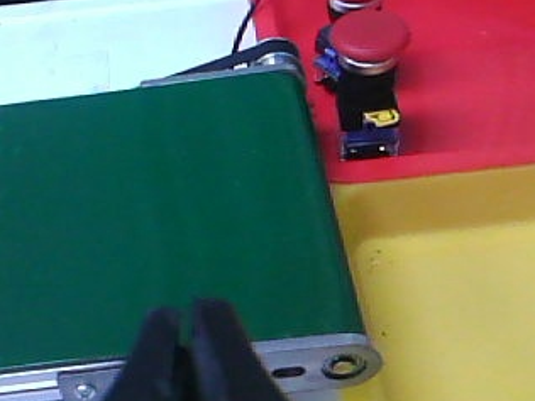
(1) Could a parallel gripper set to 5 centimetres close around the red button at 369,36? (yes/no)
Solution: Yes
